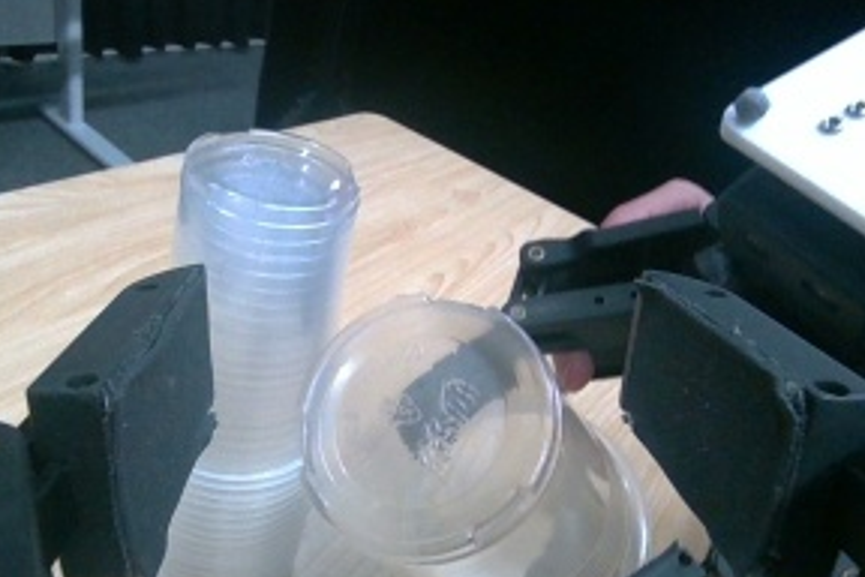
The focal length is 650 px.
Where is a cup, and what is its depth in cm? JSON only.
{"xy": [473, 488], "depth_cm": 10.9}
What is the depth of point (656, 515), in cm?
35.4
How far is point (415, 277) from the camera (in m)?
0.501
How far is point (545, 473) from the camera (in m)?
0.105
